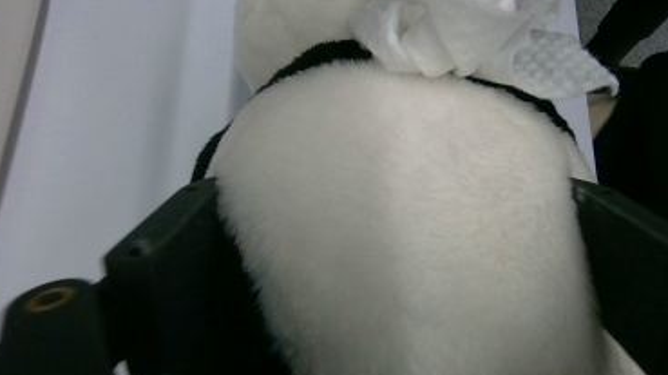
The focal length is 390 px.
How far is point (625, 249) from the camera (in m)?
0.072
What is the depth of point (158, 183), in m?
0.216
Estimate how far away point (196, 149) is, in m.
0.221
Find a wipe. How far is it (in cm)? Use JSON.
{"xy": [458, 26], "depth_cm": 8.6}
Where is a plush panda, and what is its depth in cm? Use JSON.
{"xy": [391, 174], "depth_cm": 8.1}
